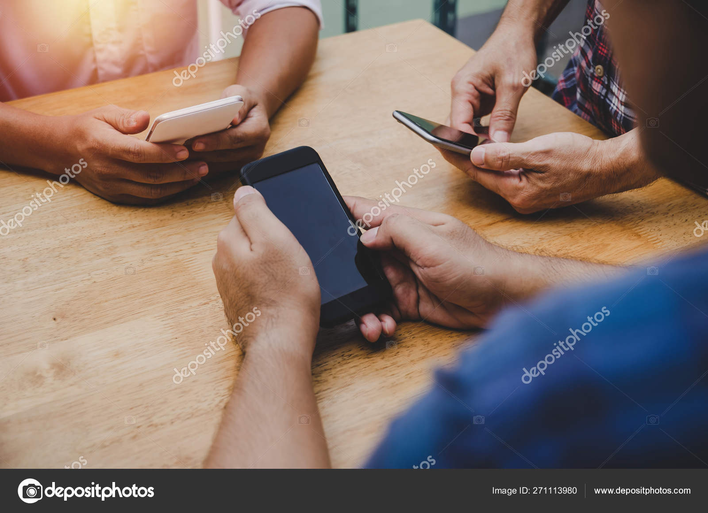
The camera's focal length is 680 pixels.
[INFO] depth to the white smartphone seen at (194, 121): 75.6 cm
[INFO] nearer item, the spot at (380, 171) vs the spot at (661, 440): the spot at (661, 440)
[INFO] the spot at (684, 19) depth estimate: 55.3 cm
[INFO] range to the spot at (484, 377): 56.9 cm
[INFO] true distance the spot at (484, 377) to the white smartphone seen at (194, 121): 42.3 cm
